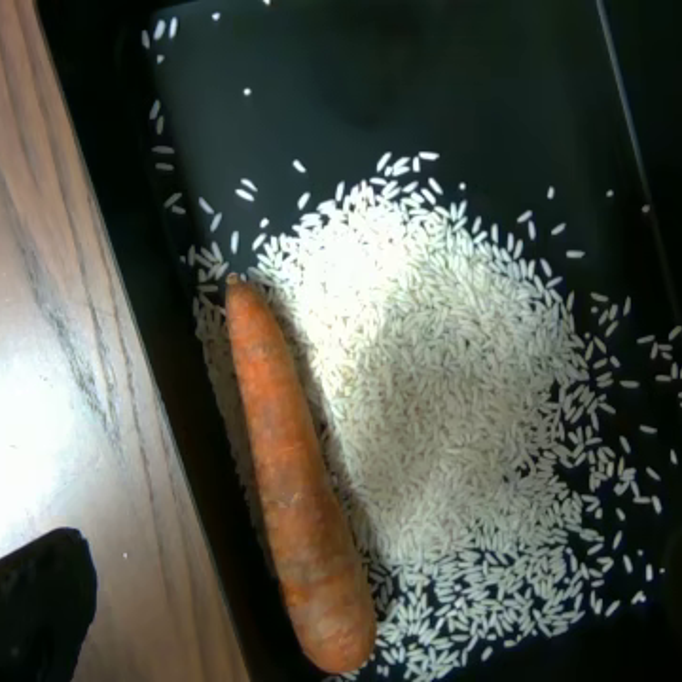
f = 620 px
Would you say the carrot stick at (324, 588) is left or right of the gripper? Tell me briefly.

Hmm, left.

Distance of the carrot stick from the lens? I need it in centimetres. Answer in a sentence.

It's 18.7 cm away.

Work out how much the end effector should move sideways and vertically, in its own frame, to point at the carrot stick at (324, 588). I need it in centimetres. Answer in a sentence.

You'd move 1.5 cm left and 7.7 cm down.

